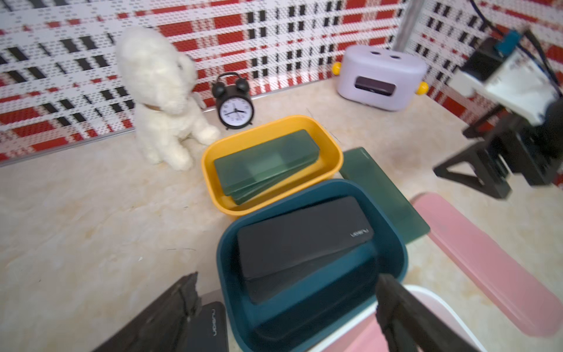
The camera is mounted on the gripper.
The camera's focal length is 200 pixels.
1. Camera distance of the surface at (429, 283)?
Around 11.9 in.
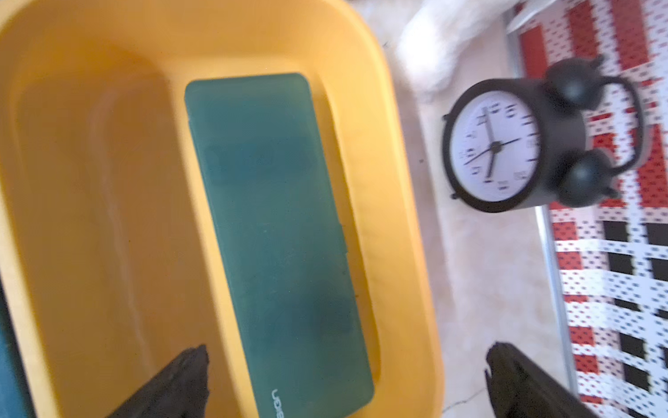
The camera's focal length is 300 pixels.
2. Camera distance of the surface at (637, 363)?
Around 11.6 in.
